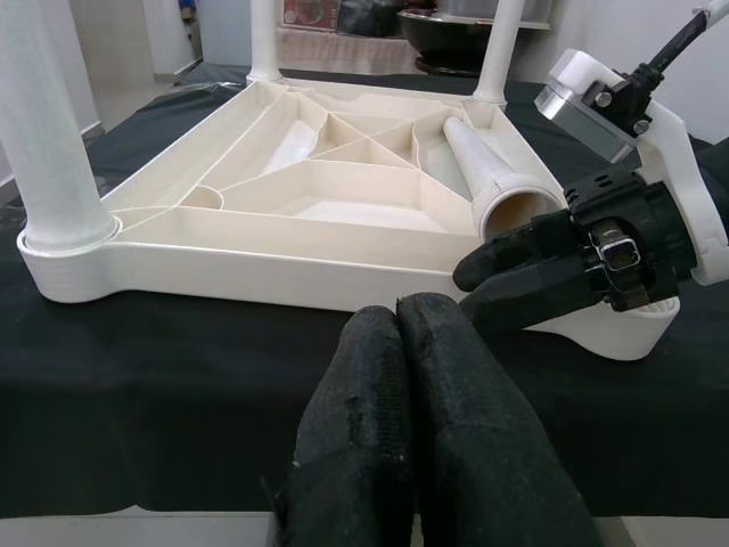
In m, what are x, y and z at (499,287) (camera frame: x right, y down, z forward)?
(0.058, 0.006, 0.213)

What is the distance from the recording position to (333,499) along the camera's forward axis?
0.06 metres

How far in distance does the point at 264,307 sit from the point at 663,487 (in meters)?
0.24

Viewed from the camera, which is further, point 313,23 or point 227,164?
point 313,23

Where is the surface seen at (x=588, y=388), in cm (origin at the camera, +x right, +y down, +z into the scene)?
(11.1, 5.8, 23.8)

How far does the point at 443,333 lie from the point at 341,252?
0.21 metres

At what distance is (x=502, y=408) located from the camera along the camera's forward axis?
62 mm

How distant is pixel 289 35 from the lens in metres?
1.29

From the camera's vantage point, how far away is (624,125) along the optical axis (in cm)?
19.1

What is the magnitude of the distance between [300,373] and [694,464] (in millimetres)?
213

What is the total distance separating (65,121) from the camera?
0.743 feet

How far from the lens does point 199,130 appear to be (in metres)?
0.39

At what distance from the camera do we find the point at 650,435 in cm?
23.8

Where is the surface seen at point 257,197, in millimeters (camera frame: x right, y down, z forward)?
(-83, -56, 341)

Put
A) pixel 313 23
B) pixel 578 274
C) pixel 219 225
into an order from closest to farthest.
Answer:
pixel 578 274
pixel 219 225
pixel 313 23

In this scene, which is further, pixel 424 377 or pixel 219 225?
pixel 219 225

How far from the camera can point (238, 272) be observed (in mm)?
254

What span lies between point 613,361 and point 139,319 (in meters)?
0.26

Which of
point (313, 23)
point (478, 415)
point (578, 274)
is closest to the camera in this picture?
point (478, 415)

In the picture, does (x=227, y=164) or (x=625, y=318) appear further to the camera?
(x=227, y=164)

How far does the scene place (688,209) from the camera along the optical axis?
19.0 cm

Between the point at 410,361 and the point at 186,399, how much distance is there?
176 mm

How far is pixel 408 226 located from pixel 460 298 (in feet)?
0.37
